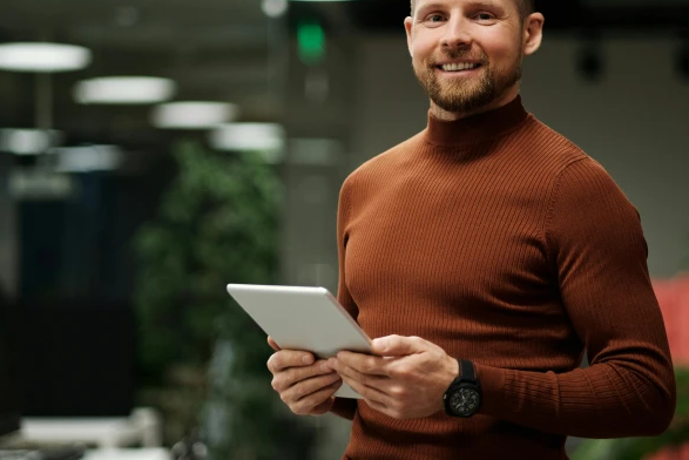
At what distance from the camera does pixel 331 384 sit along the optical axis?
1.65 meters

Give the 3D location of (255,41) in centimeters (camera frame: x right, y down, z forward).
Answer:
(-61, -128, 840)

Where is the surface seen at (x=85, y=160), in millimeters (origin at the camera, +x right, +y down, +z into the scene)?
(-1754, -472, 8367)

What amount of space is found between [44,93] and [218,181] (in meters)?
1.50

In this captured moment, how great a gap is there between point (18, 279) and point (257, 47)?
88.7 inches

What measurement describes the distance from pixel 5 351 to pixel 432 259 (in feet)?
13.0

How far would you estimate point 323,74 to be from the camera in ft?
27.4

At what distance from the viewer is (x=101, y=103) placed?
8393 millimetres

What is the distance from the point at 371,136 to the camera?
33.0ft

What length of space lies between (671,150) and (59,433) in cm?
619

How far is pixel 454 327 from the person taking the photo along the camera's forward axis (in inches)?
64.5

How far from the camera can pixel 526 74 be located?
978 cm

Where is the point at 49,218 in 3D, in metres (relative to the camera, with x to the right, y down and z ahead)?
(-1.99, -0.08, 8.36)

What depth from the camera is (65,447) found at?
4629 mm

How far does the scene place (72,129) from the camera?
838cm

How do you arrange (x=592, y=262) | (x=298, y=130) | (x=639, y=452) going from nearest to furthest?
(x=592, y=262) < (x=639, y=452) < (x=298, y=130)

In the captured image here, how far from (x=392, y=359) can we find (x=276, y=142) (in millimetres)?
6825

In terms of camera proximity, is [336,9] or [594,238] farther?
[336,9]

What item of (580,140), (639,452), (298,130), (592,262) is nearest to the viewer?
(592,262)

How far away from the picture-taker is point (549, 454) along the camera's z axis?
1648 millimetres

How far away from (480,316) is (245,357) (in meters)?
5.89

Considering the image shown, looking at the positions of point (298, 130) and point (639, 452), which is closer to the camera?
point (639, 452)

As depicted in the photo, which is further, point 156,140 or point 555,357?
point 156,140
